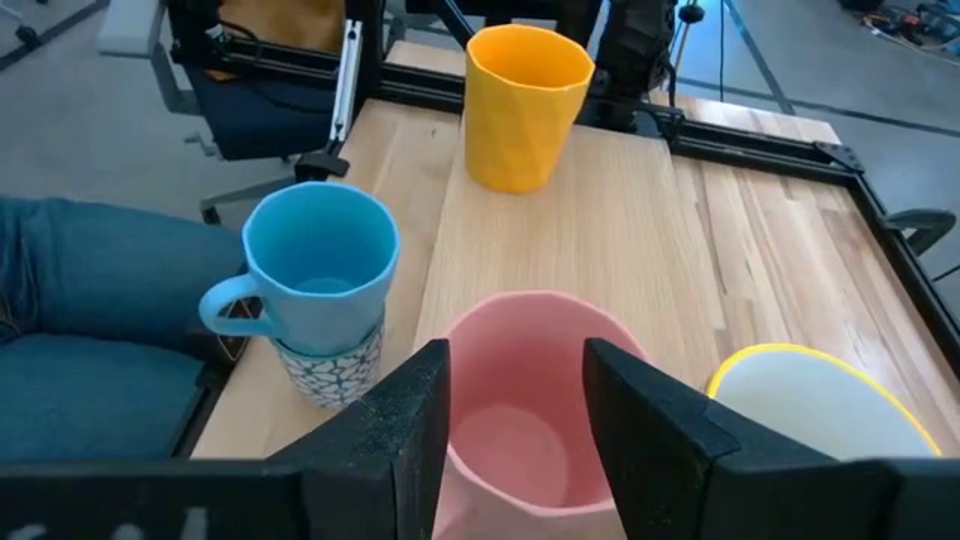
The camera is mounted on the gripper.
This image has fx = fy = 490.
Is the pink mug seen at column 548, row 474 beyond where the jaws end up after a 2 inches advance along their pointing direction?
yes

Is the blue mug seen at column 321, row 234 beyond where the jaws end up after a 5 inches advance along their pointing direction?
yes

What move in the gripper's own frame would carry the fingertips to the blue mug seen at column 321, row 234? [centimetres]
left 11.3, then down 3.4, then forward 22.1

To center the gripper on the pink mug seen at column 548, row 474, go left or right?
right

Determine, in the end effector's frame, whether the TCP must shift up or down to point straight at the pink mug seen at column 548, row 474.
down

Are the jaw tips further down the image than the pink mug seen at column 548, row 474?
no

